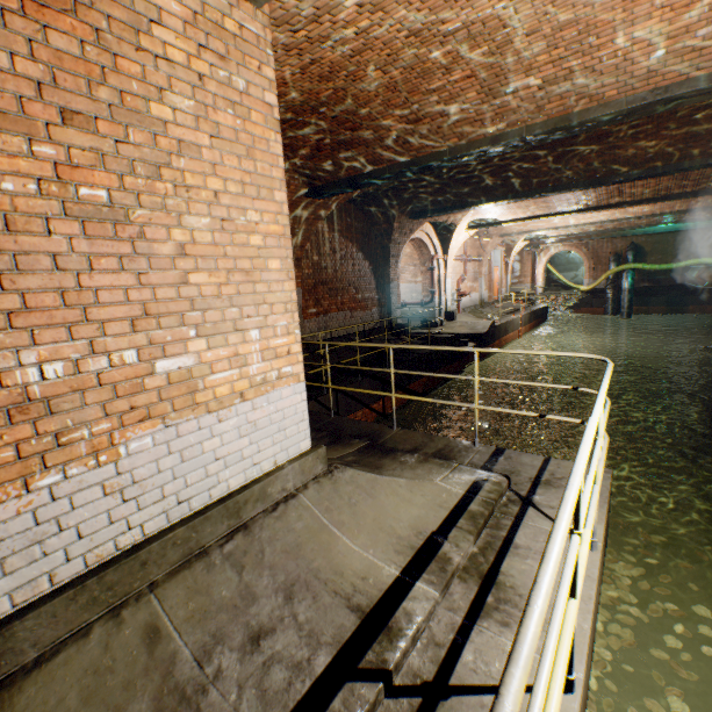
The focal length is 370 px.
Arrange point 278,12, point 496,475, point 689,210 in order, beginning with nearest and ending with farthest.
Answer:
1. point 278,12
2. point 496,475
3. point 689,210

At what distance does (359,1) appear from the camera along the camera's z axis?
329cm

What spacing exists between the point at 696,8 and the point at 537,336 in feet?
74.3

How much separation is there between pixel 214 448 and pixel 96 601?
3.39 feet

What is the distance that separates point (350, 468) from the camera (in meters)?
3.66

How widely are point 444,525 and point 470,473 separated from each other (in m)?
0.98

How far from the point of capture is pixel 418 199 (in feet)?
36.9

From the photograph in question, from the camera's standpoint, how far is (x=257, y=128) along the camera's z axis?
2878mm

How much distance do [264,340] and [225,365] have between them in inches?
15.7

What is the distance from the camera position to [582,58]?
442 cm

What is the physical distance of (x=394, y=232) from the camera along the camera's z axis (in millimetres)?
12639

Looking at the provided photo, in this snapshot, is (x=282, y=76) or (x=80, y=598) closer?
(x=80, y=598)

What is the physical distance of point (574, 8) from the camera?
12.2 feet

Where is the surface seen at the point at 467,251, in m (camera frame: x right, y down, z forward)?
(5.96, -5.57, 19.84)

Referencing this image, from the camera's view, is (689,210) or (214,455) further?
(689,210)

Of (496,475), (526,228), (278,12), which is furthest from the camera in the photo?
(526,228)

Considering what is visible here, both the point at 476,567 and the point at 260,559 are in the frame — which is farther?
the point at 476,567

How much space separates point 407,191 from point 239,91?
8.60m

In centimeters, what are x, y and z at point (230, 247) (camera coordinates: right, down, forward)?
(-92, -80, 275)

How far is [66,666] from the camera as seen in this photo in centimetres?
185

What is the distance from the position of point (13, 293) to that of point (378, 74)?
4.74 m

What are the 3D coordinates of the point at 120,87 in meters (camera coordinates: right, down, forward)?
(-1.34, -1.52, 2.13)

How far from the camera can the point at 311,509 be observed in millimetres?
3115
